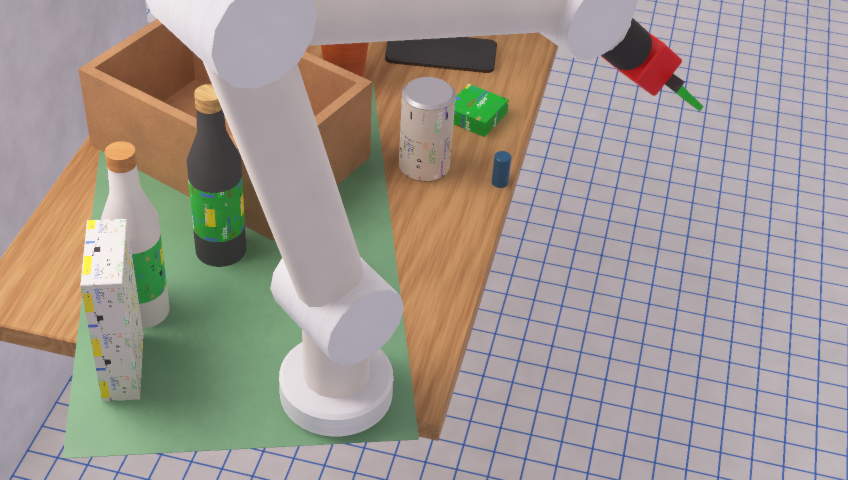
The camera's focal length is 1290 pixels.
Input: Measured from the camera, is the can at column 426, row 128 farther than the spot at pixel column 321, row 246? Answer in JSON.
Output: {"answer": true}
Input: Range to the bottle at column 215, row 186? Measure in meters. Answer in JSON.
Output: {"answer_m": 1.43}
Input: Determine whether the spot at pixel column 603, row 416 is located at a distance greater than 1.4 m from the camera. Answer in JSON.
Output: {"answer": true}
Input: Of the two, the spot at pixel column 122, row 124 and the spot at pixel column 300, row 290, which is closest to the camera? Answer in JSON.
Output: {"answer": "spot at pixel column 300, row 290"}
